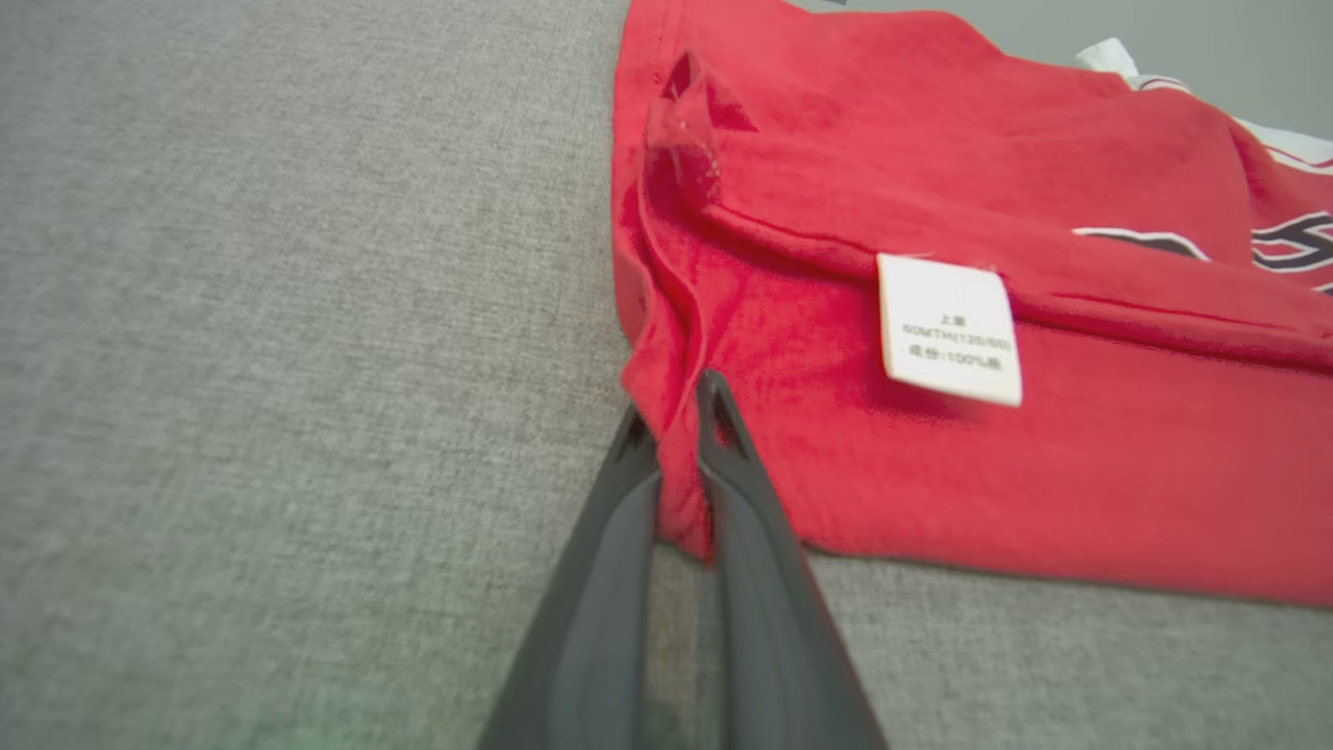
Query: Suppose a robot drags the red garment near column 1178, row 347 a little to the right. Relative to the image, is that away from the centre or toward the centre?
Result: away from the centre
Query: Which half of the photo, left or right, would you crop off to get rid of the red garment near column 1178, row 347?
Result: right
